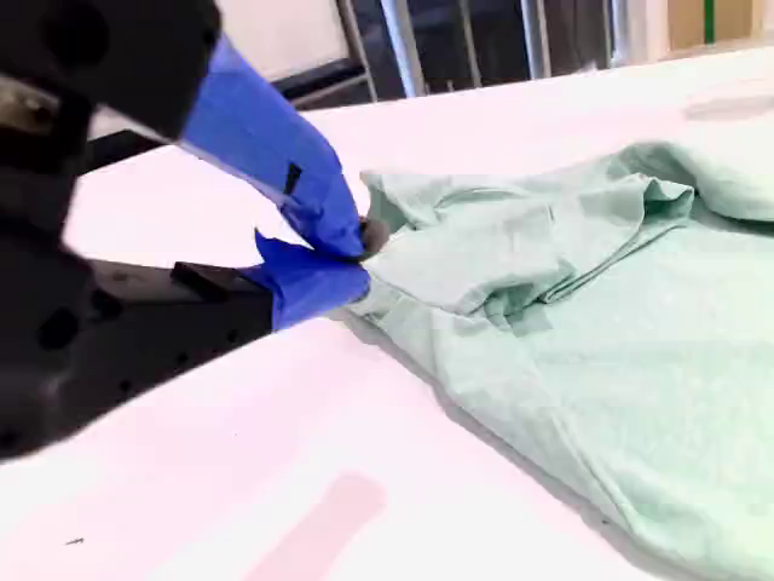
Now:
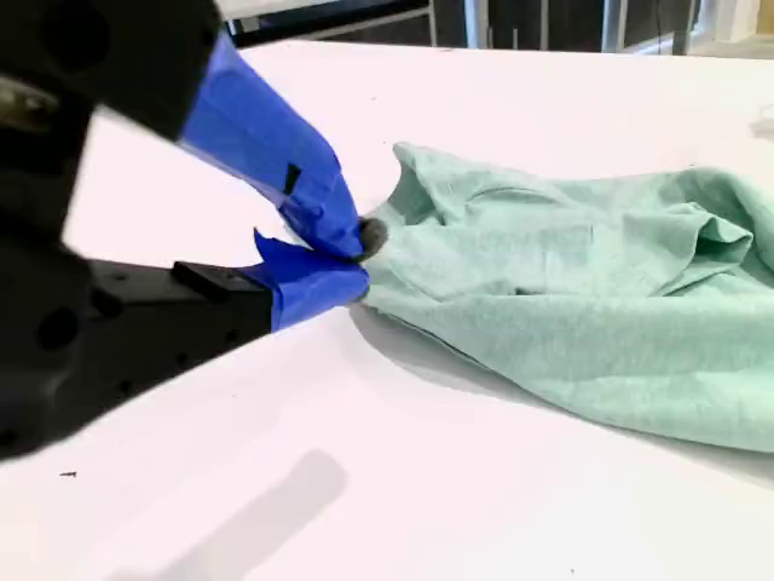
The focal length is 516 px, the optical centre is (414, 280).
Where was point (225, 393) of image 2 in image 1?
[233, 430]
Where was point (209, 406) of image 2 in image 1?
[219, 444]
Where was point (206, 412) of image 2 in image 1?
[216, 450]
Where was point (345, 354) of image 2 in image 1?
[346, 371]
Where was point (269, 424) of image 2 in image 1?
[282, 448]
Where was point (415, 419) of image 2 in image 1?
[428, 415]
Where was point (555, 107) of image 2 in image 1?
[501, 130]
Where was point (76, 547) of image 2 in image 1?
out of view
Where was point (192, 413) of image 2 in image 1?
[203, 454]
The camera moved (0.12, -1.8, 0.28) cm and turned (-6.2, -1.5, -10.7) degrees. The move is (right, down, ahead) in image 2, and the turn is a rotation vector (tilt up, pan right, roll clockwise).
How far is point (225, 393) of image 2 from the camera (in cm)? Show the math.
Match in image 1: (233, 430)
Lens distortion: too large to triangulate
Depth by eye ≈ 17.5 cm
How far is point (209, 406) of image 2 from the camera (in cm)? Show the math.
Match in image 1: (219, 444)
Lens distortion: too large to triangulate
Depth by eye ≈ 17.1 cm
